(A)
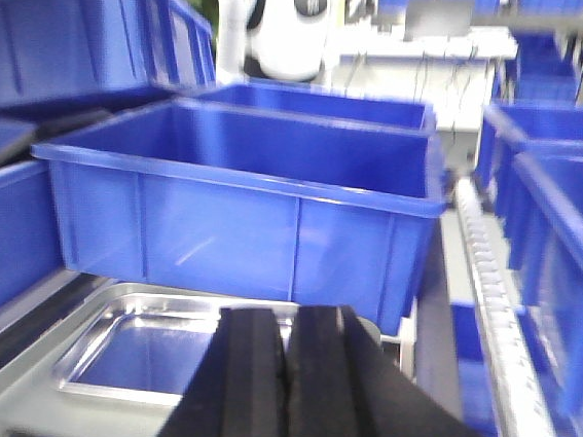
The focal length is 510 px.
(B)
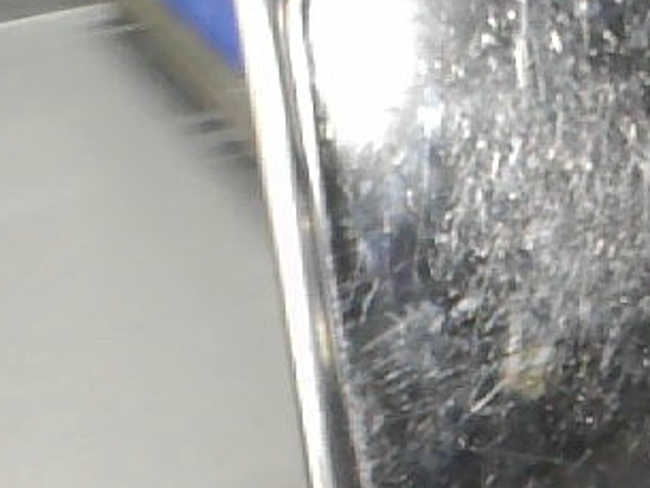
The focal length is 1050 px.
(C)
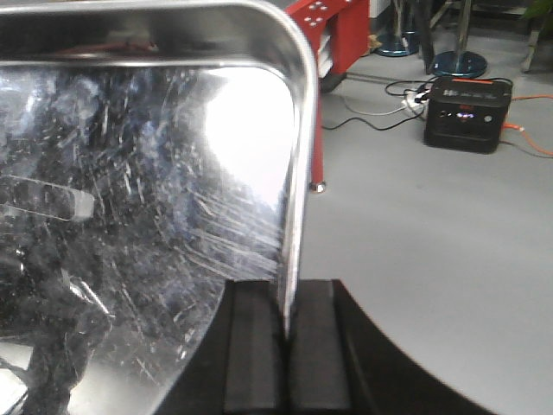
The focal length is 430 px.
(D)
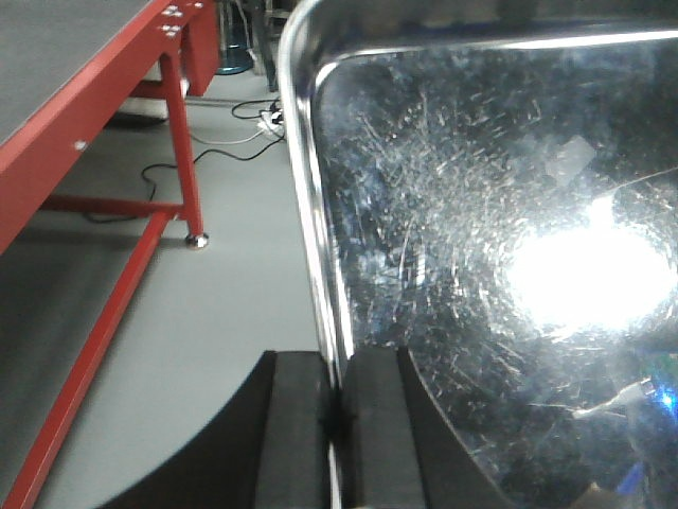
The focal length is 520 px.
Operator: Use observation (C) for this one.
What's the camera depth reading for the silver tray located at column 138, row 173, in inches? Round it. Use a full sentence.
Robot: The picture puts the silver tray located at column 138, row 173 at a depth of 7 in.
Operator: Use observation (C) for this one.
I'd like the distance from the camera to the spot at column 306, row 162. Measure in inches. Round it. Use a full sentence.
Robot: The estimated depth of the spot at column 306, row 162 from the camera is 5 in.
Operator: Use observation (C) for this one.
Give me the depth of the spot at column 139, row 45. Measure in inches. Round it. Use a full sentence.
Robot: The spot at column 139, row 45 has a depth from the camera of 6 in.
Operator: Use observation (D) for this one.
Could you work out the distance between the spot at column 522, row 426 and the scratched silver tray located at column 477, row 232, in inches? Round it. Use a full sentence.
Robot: The estimated distance from the scratched silver tray located at column 477, row 232 to the spot at column 522, row 426 is 2 in.
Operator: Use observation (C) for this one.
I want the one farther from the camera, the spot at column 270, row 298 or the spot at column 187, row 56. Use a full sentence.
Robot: Between the spot at column 270, row 298 and the spot at column 187, row 56, the greater distance from the camera belongs to the spot at column 187, row 56.
